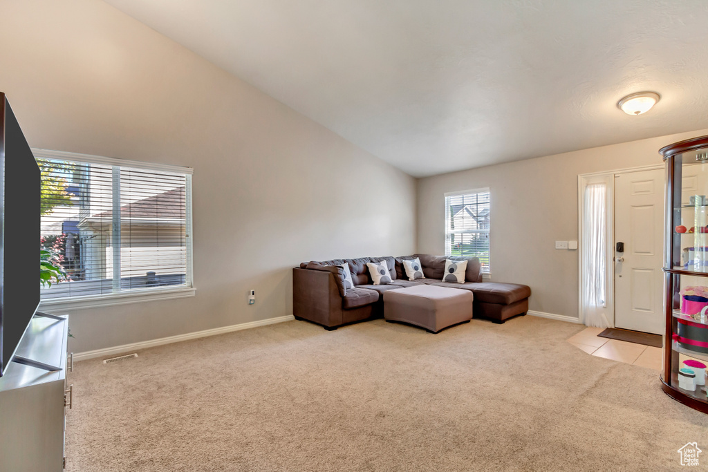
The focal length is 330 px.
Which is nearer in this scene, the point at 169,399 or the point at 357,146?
the point at 169,399

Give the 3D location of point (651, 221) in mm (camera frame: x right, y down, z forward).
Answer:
(3515, -171, 3930)

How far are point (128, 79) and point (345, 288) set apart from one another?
3341mm

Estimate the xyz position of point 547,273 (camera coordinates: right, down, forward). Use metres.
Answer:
(2.78, 0.54, 4.79)

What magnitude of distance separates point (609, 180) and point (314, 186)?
154 inches

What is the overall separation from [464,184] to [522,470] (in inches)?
188

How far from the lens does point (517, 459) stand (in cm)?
171

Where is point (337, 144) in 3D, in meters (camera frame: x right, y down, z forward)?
(-0.26, -1.45, 5.26)

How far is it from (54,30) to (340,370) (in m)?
4.06

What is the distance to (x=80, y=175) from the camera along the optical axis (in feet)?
10.7

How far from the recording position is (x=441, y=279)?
18.9 feet

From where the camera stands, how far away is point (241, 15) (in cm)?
313

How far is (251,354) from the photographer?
131 inches

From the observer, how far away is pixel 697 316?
233 cm

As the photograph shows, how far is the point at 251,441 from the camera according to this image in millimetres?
1896

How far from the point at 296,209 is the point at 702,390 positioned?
4305 mm

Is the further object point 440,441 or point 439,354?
point 439,354

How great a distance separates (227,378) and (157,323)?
1.43 metres

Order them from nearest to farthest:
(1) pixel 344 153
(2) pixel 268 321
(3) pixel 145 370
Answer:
(3) pixel 145 370
(2) pixel 268 321
(1) pixel 344 153

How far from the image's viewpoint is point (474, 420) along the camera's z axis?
2080mm

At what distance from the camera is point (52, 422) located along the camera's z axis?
1162mm

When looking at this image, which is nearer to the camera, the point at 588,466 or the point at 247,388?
the point at 588,466

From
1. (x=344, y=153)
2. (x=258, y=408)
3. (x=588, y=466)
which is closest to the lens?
(x=588, y=466)
